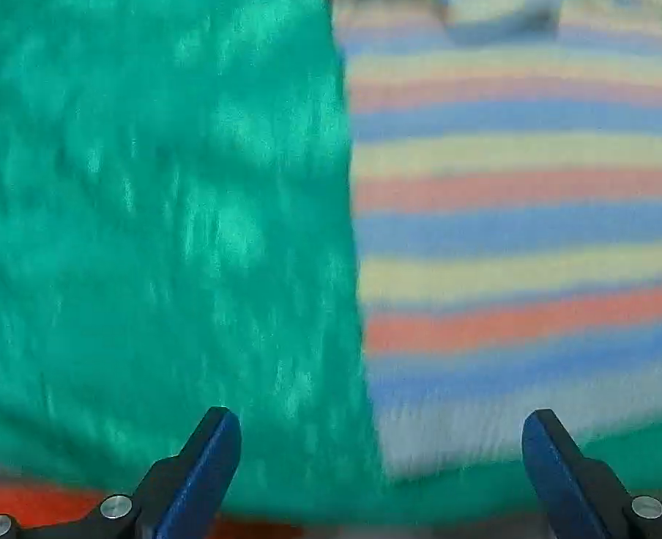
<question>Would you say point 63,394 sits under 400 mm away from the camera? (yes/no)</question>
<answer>yes</answer>
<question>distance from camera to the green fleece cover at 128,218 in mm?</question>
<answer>roughly 288 mm</answer>
